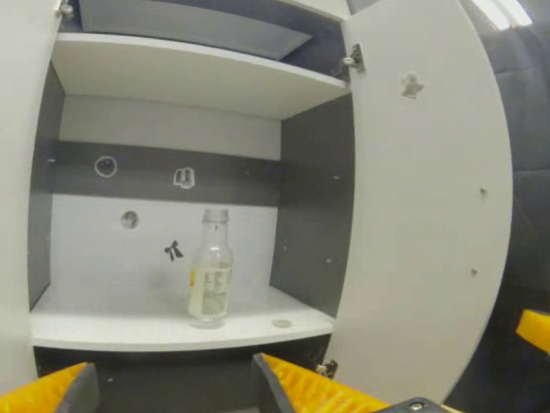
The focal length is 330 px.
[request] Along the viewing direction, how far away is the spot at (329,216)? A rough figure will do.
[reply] 60 centimetres.
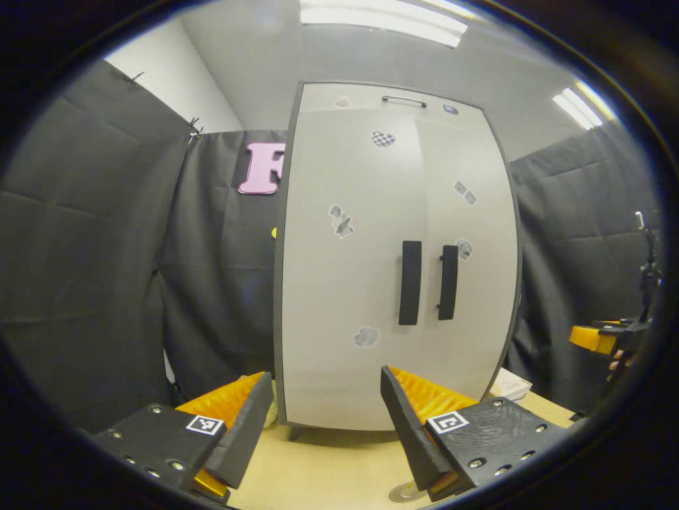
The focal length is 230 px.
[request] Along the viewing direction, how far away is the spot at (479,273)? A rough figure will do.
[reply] 36 centimetres.
